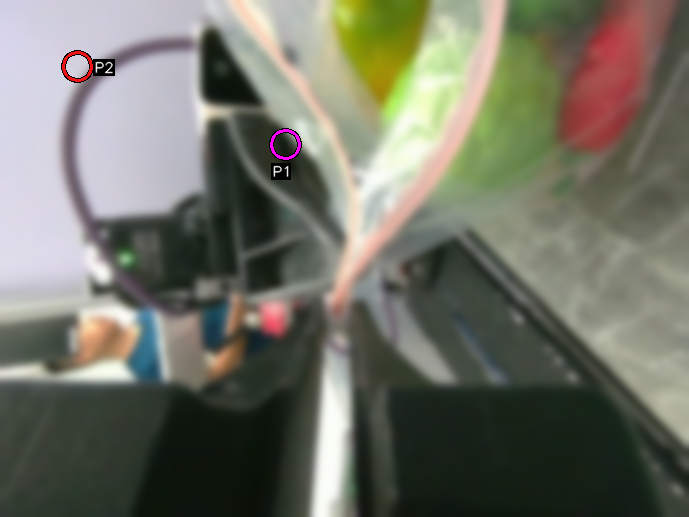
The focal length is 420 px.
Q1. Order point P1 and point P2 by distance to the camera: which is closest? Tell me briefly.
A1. The closer one is point P1.

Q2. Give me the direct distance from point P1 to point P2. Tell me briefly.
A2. I get 20.8 in.

